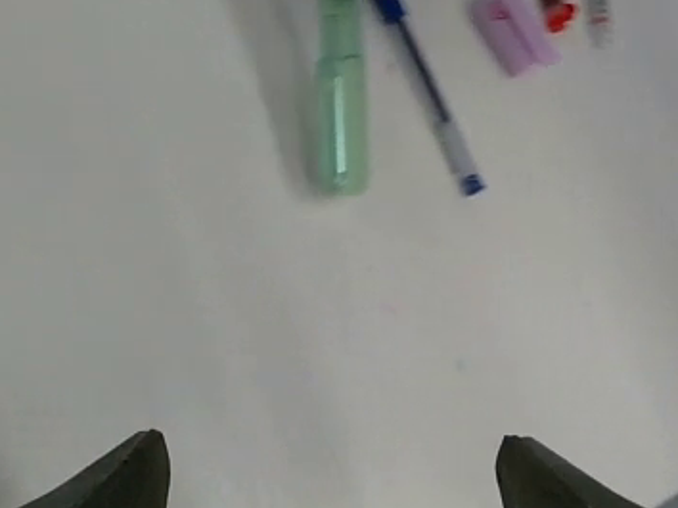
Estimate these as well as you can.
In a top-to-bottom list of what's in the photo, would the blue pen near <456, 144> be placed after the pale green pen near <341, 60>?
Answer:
Yes
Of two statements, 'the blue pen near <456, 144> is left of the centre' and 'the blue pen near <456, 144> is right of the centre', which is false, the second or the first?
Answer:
The first
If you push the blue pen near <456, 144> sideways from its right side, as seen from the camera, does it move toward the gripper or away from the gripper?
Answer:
Toward the gripper
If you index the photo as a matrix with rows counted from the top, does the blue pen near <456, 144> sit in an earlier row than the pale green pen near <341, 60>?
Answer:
No
